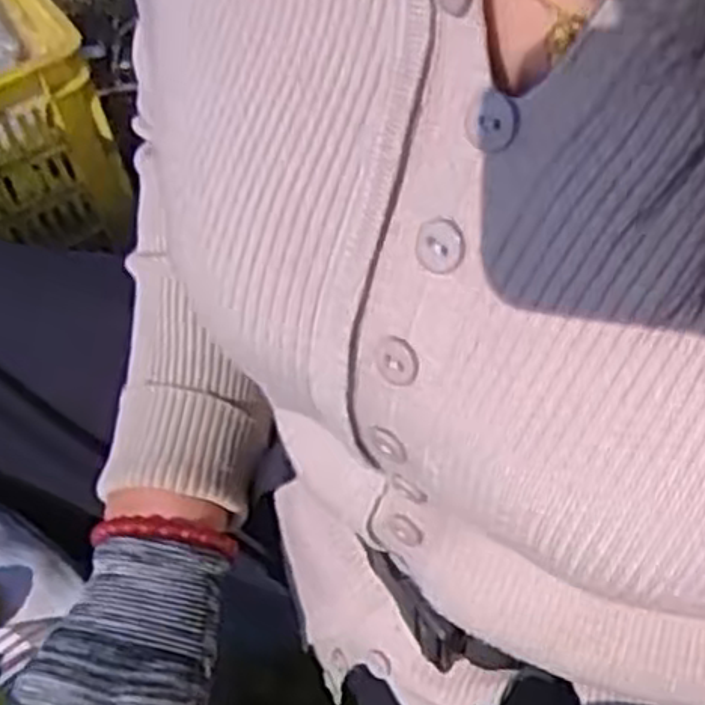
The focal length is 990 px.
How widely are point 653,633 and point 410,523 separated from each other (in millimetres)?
79

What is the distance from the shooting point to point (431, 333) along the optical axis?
0.714 ft

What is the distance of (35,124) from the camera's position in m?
1.08

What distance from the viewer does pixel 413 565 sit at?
0.30 meters

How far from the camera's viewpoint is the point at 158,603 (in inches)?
14.65

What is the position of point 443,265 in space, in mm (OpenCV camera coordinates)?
(19, -18, 211)

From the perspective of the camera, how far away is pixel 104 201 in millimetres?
1183

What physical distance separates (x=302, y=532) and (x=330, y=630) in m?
0.04

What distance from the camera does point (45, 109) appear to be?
1062 millimetres

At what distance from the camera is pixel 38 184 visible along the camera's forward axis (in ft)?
3.69

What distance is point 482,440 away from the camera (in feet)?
0.72

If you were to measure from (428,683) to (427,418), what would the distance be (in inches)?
6.74

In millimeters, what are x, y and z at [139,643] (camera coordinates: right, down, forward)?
(-79, 109, 361)

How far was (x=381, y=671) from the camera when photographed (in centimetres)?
37.3

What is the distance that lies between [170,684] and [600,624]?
16.6 centimetres

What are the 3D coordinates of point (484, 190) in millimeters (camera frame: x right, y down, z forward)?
(27, -32, 204)

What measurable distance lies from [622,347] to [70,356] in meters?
0.50
